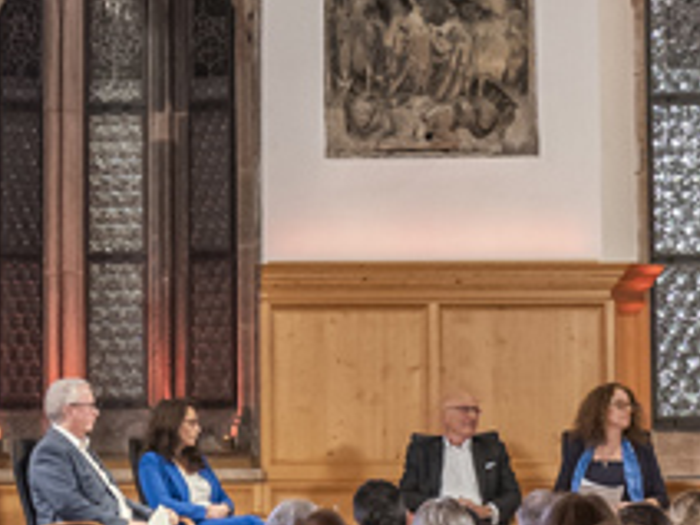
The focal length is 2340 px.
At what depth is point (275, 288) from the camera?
1107cm

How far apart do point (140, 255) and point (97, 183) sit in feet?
1.43

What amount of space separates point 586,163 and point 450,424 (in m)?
1.64

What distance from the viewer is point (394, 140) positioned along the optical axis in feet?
36.6

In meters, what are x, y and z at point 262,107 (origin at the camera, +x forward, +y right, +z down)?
(11.17, -0.42, -0.74)

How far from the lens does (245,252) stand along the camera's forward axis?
11.6 m

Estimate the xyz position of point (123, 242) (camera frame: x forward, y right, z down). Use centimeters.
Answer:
(1207, -117, -10)

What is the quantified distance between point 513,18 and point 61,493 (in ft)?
11.4

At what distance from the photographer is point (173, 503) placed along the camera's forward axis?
9588mm

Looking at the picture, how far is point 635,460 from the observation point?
9980 mm

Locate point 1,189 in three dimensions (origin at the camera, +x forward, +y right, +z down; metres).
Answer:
(11.96, -1.79, -0.38)

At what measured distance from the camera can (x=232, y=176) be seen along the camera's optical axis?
1204 centimetres

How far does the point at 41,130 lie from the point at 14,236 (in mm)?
563

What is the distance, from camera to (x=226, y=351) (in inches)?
472

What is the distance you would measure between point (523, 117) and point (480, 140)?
0.74 ft

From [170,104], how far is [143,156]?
1.00ft

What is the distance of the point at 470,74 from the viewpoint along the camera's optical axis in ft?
36.6

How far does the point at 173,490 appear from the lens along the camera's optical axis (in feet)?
31.7
